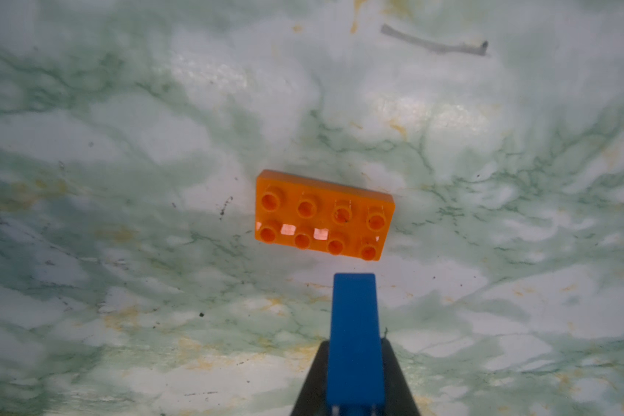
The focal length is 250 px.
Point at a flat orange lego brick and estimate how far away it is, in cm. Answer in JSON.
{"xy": [324, 215], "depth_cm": 11.4}
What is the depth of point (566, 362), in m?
0.181
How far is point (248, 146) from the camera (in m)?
0.111
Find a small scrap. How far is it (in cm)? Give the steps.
Position in the image: (432, 45)
Endpoints: (384, 34), (486, 51)
Apparent span = √((486 − 384)² + (51 − 34)²) = 103 px
Real span ≈ 4.0 cm
Distance = focal length × real span ÷ apparent span = 250 × 4.0 ÷ 103 = 9.7 cm
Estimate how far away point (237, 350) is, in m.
0.170
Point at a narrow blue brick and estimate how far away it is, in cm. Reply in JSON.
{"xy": [353, 334], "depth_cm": 7.4}
